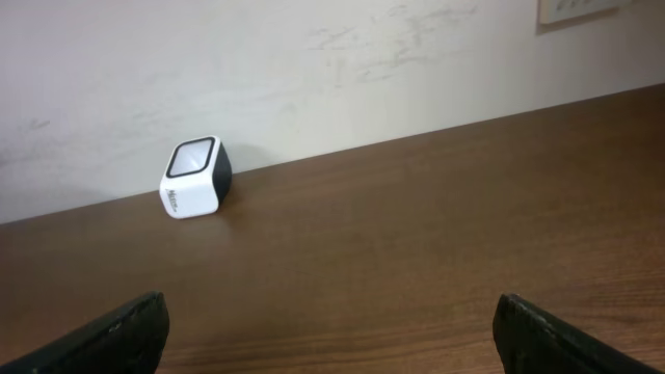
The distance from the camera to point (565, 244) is 12.5 in.
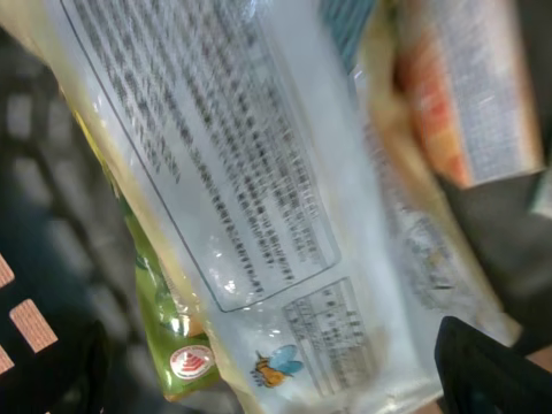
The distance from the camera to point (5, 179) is 6.2 in.
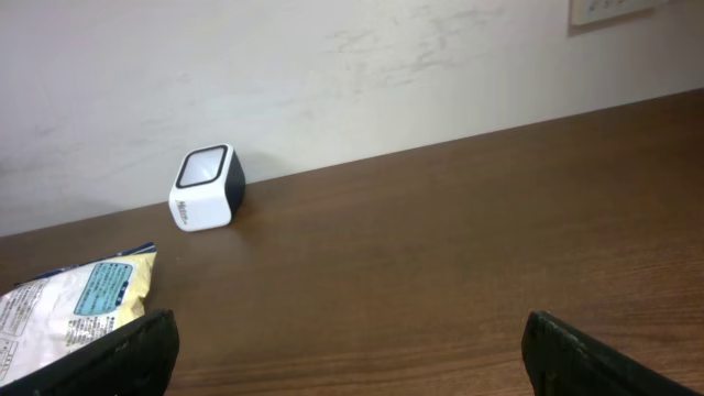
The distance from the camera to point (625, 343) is 9.7 in.
